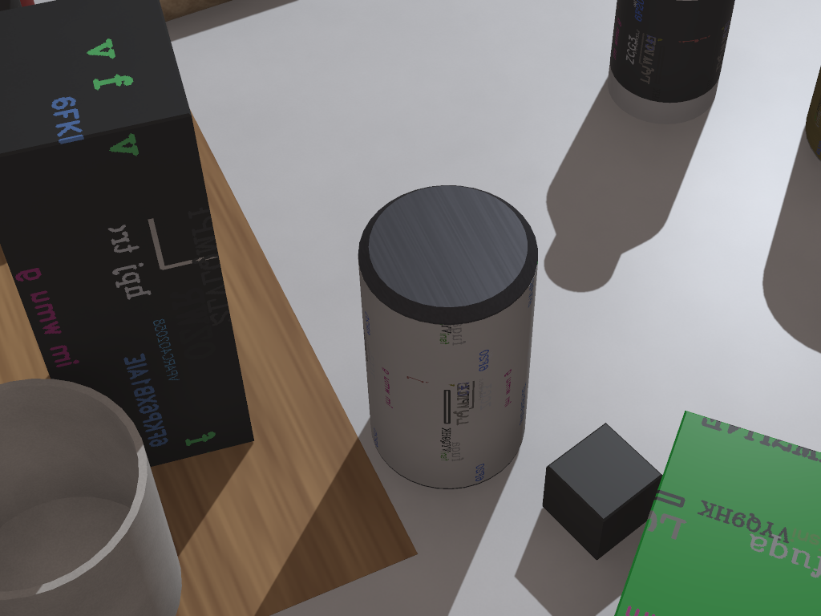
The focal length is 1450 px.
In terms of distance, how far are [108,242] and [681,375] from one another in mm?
268

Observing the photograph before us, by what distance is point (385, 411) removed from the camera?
57.8cm

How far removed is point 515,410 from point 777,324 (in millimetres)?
149

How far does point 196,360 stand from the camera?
0.569m

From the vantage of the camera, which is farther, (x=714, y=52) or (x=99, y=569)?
(x=714, y=52)

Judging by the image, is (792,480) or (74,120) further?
(792,480)

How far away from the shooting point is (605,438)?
1.913ft

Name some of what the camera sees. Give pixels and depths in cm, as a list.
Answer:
- can (447, 333): 51.8 cm

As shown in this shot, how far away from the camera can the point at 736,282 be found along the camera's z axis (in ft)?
2.205

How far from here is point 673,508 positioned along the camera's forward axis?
500mm

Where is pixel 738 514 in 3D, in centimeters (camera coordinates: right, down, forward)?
(11.3, 7.1, 49.8)

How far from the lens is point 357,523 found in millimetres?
598

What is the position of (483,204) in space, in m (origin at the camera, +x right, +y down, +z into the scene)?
(0.027, -0.038, 0.541)

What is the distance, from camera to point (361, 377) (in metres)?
0.644

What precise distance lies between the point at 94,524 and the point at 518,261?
21.1 cm

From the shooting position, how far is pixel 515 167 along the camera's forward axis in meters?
0.719

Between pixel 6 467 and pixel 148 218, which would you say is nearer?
pixel 148 218

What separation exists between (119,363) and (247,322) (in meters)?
0.114
